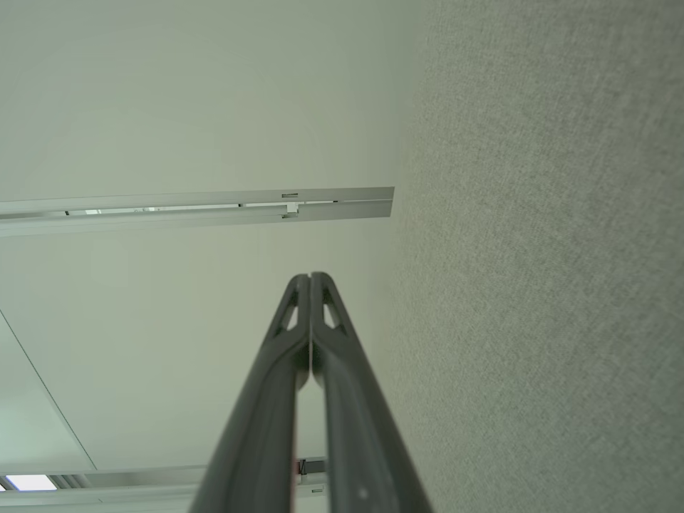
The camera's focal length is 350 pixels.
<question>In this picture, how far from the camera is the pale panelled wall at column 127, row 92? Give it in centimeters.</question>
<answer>60.8cm</answer>
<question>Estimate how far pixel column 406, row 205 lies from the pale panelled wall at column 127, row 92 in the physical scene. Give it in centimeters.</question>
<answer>57.9cm</answer>
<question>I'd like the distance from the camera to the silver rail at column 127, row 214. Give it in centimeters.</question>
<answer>72.1cm</answer>
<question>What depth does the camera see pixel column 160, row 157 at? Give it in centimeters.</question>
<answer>67.8cm</answer>
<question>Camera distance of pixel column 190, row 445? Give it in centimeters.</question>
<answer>116.6cm</answer>
